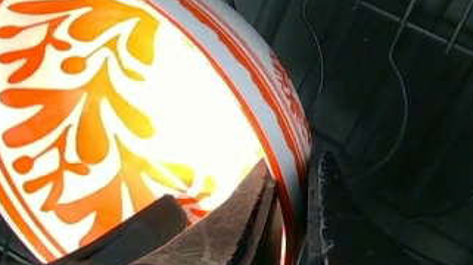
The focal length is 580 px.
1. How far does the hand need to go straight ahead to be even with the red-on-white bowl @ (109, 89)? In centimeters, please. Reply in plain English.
That'd be 3.9 cm.
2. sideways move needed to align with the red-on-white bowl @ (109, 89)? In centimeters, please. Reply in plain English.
Roughly 6.2 cm left.
